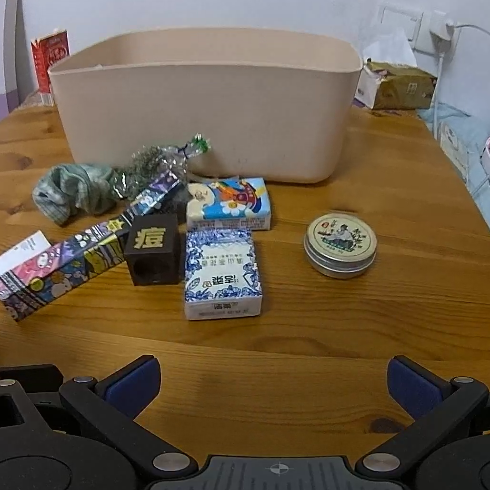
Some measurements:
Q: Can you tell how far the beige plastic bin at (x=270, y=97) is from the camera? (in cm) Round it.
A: 25
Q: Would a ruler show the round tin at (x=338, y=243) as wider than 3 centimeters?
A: yes
